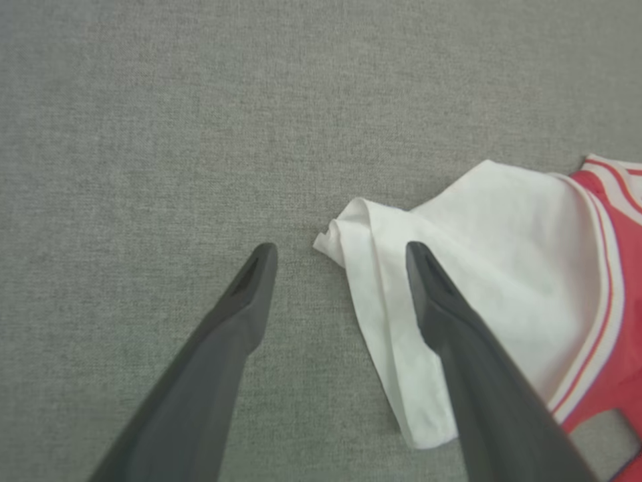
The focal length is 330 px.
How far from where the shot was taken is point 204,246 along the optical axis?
0.142 m

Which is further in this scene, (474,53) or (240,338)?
(474,53)

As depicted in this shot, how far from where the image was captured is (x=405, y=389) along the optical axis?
142 mm

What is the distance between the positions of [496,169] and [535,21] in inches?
5.09

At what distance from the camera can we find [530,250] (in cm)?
14.4

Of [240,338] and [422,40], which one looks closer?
[240,338]

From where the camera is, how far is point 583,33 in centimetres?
20.3

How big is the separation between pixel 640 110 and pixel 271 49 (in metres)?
0.235

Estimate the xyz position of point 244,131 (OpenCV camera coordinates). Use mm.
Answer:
(-36, -51, 152)

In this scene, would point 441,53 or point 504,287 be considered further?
point 441,53

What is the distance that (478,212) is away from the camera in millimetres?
149

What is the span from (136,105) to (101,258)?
0.230 ft

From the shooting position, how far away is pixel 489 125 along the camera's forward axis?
0.174 m

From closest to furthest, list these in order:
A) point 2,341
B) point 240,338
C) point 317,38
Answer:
point 240,338 < point 2,341 < point 317,38

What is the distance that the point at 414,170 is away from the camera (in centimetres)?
16.2

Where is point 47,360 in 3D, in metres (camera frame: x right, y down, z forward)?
(-0.107, 0.047, 0.127)

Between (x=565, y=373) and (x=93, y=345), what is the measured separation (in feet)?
0.622

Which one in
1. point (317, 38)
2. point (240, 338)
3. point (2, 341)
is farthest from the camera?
point (317, 38)

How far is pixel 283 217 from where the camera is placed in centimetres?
14.8

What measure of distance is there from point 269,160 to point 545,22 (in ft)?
0.667

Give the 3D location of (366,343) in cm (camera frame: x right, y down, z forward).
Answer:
(2.0, 4.5, 14.6)

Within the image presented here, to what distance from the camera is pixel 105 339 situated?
131 mm

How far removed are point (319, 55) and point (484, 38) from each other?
10.3 centimetres
